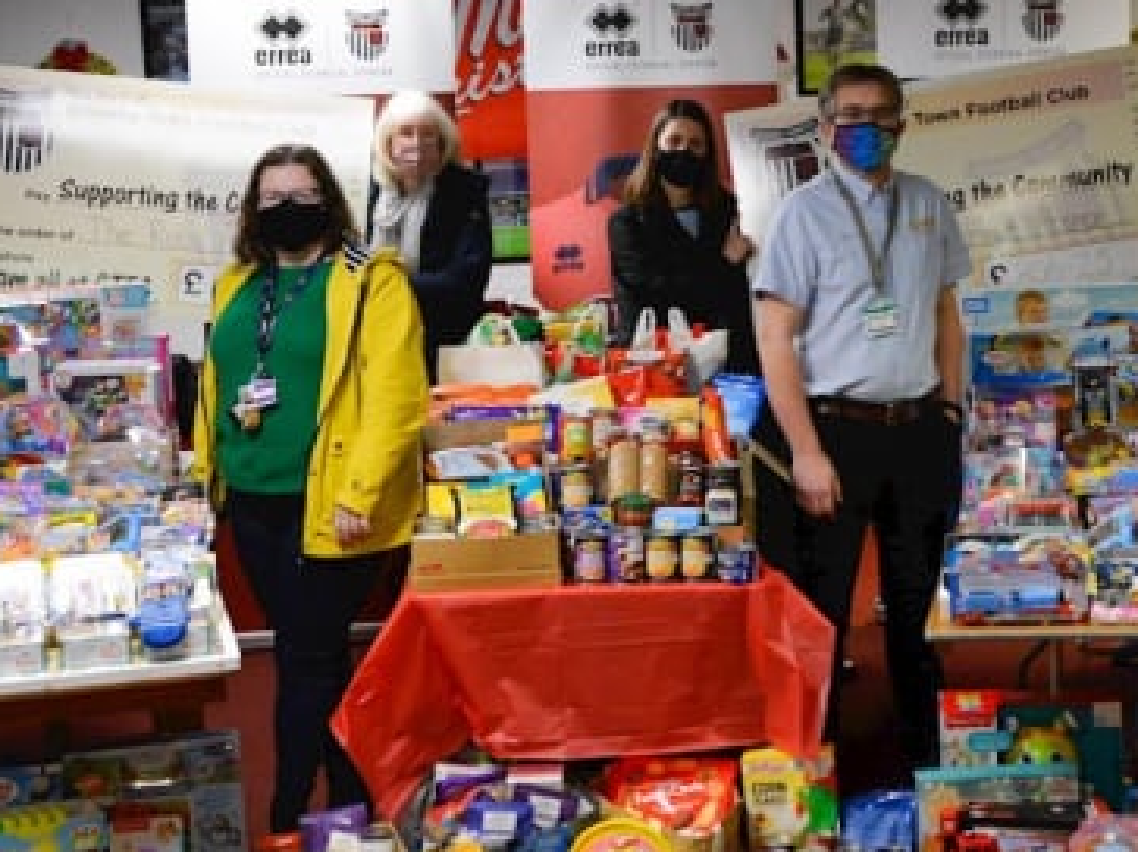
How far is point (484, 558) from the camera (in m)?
4.512
